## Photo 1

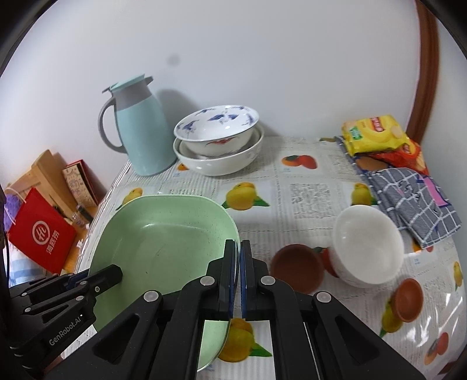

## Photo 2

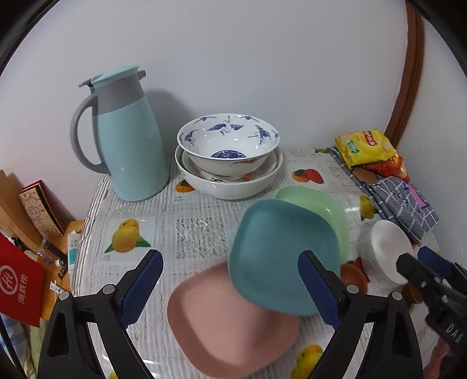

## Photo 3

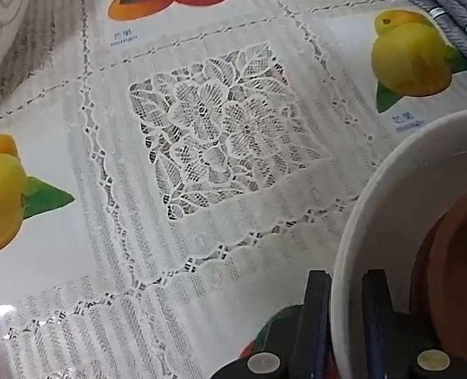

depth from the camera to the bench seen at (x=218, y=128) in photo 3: 19.8 centimetres
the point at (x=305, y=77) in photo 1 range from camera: 35.5 centimetres
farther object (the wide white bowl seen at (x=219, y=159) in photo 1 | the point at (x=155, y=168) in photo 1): The point at (x=155, y=168) in photo 1
